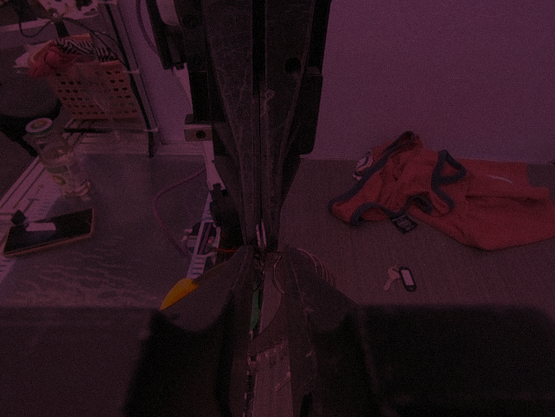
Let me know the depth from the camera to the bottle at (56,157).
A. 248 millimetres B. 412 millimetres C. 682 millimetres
C. 682 millimetres
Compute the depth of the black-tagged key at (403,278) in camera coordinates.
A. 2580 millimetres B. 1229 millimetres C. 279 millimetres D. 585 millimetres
D. 585 millimetres
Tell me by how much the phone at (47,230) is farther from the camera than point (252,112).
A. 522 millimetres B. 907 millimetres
A. 522 millimetres
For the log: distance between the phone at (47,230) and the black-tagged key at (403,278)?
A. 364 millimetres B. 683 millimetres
B. 683 millimetres
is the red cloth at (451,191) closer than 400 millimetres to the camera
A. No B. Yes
A. No
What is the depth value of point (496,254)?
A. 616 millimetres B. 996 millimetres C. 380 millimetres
A. 616 millimetres
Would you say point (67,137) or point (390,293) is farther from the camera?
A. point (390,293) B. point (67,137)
B. point (67,137)
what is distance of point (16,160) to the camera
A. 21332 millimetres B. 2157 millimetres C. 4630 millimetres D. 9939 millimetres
B. 2157 millimetres
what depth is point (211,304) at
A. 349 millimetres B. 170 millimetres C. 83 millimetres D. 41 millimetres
C. 83 millimetres
